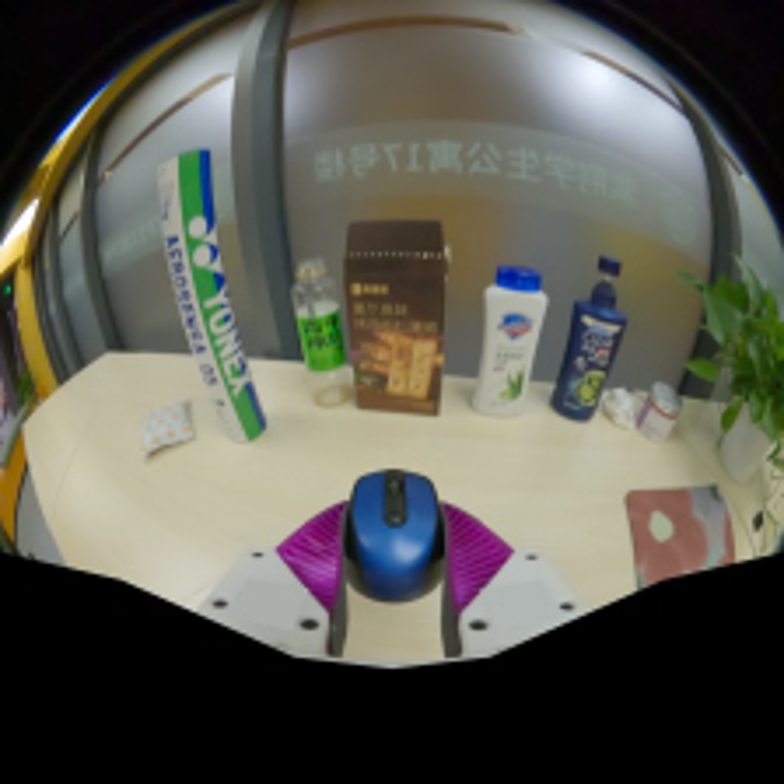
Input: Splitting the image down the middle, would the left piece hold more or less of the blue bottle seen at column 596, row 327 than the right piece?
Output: Less.
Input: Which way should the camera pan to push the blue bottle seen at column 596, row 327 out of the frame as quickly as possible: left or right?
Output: Left.
